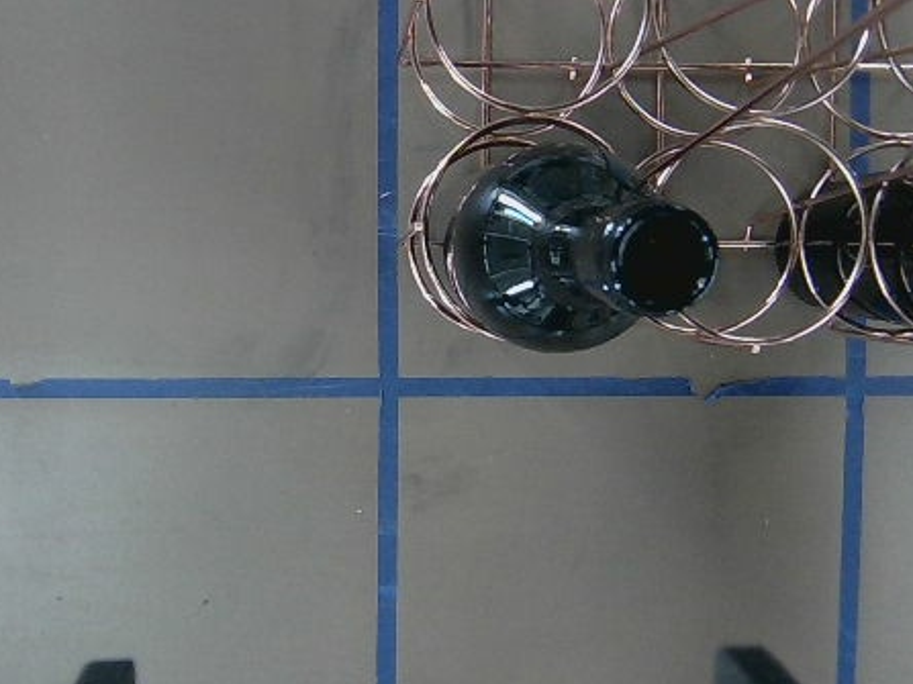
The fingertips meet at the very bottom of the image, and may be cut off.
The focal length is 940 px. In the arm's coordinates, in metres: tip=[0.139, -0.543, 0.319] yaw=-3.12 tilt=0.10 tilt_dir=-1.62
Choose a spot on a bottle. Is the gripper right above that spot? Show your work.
Bottle: at (564, 252)
Spot straight below the gripper: (372, 446)
Error right in the image: about 0.053 m
Error up in the image: about 0.081 m
Image right, in the arm's axes = (cos(yaw), sin(yaw)) = (cos(-3.12), sin(-3.12)) = (-1.000, -0.022)
Image up, in the arm's axes = (-sin(yaw), cos(yaw)) = (0.022, -1.000)
Move = error right * image right + error up * image up = 0.053 * (-1.000, -0.022) + 0.081 * (0.022, -1.000) = (-0.051, -0.082) m
New position = tip + move = (0.139, -0.543) + (-0.051, -0.082) = (0.088, -0.625) m
Distance to move = sqrt((-0.051)^2 + (-0.082)^2) = 0.097 m
Lined up (within 0.02 m)? 0.097 >= 0.02, so no
